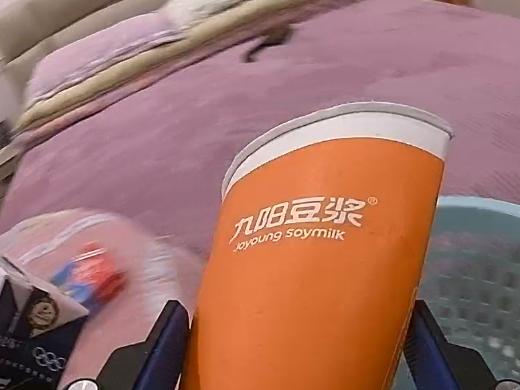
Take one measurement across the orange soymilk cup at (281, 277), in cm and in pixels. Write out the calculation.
Real span ≈ 6.5 cm
Endpoints: (208, 261), (413, 306)
Span in pixels = √((413 − 208)² + (306 − 261)²) = 210 px
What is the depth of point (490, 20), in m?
1.083
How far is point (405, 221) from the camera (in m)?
0.121
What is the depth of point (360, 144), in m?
0.132
